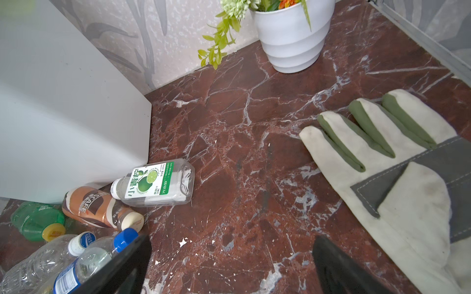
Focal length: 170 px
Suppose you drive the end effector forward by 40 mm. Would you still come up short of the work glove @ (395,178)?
Yes

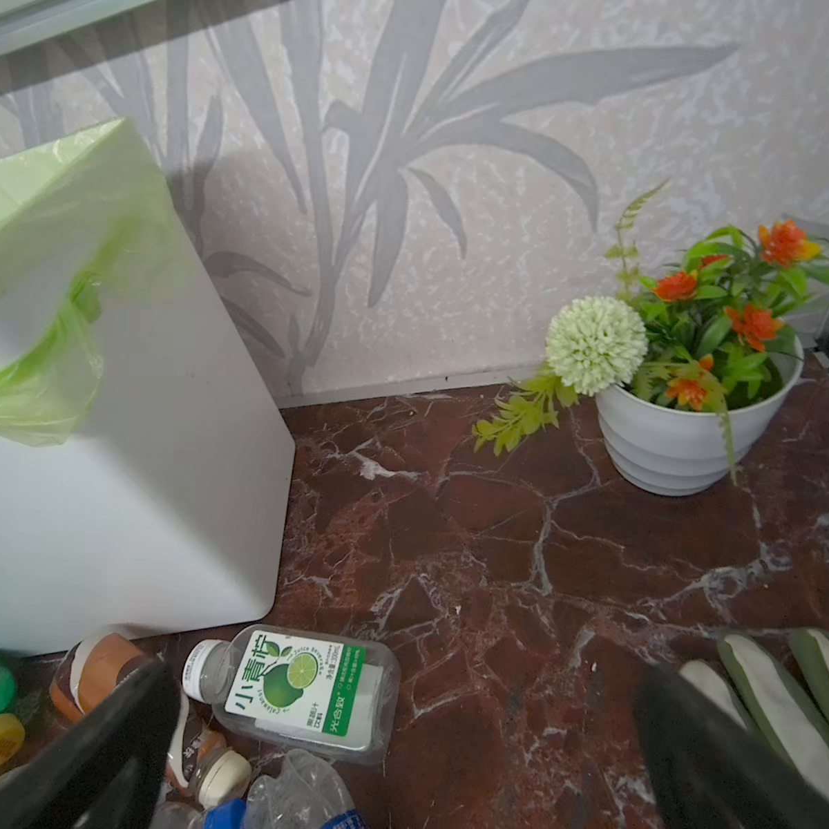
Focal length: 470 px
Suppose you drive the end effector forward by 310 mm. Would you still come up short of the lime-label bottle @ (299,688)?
No

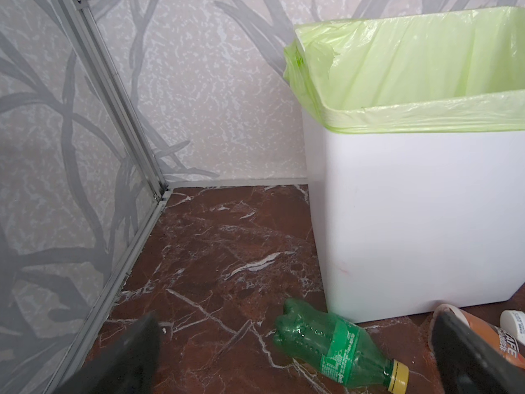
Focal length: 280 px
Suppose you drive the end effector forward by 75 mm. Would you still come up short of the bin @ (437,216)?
Yes

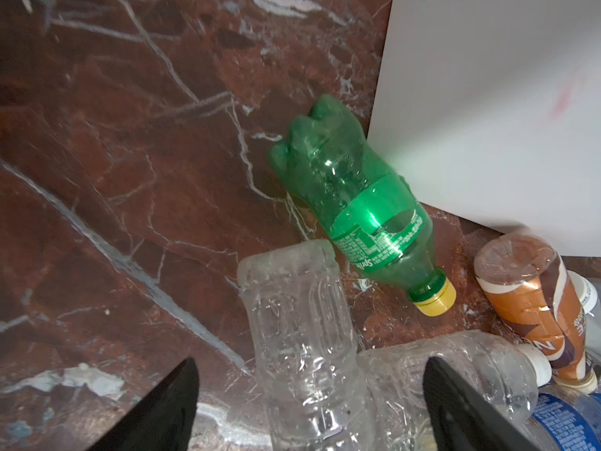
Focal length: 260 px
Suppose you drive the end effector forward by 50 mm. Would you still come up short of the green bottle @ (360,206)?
Yes

